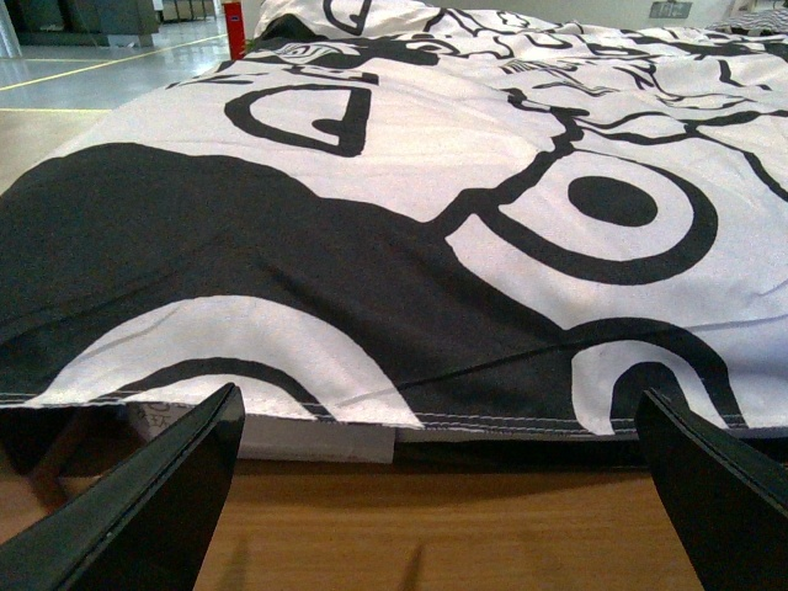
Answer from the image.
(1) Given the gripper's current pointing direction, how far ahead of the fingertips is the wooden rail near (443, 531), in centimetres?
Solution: 8.5 centimetres
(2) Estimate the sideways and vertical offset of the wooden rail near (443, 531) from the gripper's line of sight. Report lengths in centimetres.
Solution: right 1.8 centimetres and down 16.3 centimetres
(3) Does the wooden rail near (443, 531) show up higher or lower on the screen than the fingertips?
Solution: lower
